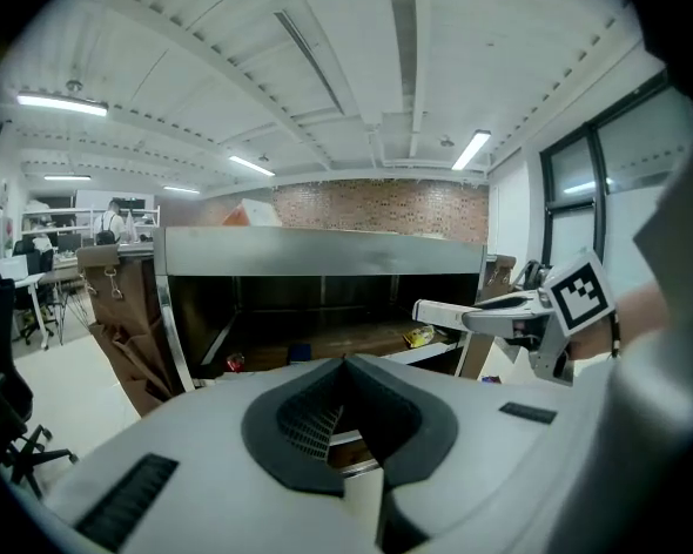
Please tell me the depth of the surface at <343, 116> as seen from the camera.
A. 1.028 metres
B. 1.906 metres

B

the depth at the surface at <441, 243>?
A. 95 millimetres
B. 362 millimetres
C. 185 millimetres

B

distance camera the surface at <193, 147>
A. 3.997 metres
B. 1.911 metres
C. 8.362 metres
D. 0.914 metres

B

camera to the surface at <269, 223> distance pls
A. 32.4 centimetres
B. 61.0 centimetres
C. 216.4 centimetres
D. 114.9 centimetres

A

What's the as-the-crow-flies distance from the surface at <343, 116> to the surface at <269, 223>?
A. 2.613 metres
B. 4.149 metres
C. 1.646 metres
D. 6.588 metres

A

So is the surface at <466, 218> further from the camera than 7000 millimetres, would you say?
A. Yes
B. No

B

